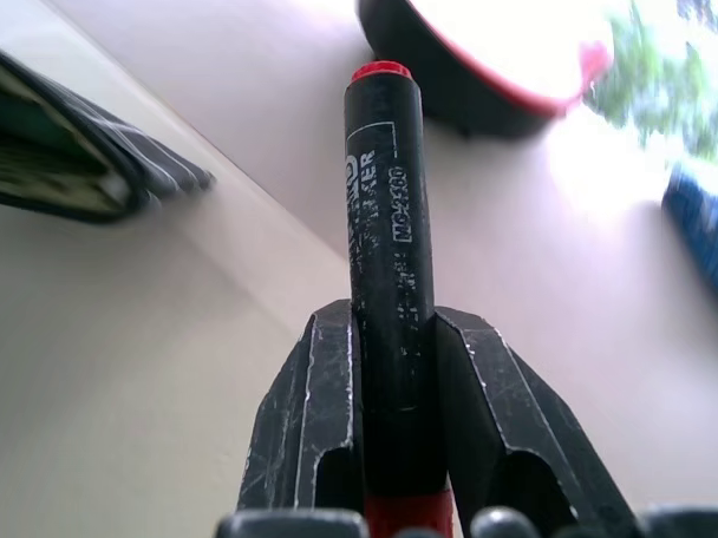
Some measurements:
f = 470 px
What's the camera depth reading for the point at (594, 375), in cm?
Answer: 24.8
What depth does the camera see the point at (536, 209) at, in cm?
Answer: 30.6
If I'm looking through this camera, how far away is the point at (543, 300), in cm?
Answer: 26.4
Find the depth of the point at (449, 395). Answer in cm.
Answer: 7.5
